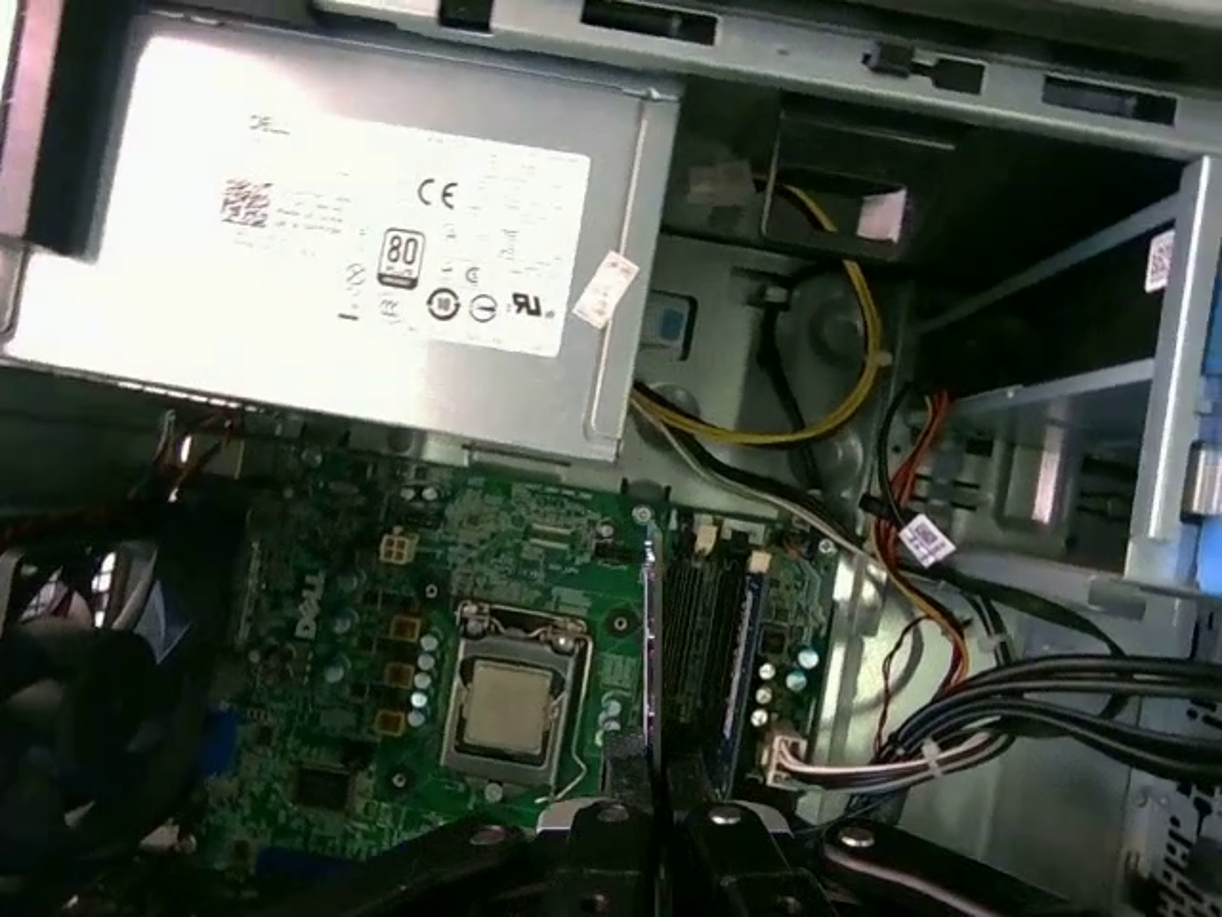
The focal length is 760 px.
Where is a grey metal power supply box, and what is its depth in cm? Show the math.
Pixel: (363, 230)
Edge pixels: (112, 181), (648, 273)
Size in pixels = sqrt((648 - 112)^2 + (273 - 181)^2) = 544 px
Physical size: about 11.4 cm
Depth = focal length * physical size / size in pixels = 760 * 11.4 / 544 = 15.9 cm
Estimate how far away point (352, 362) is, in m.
0.16
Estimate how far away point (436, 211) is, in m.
0.16
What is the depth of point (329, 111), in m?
0.16
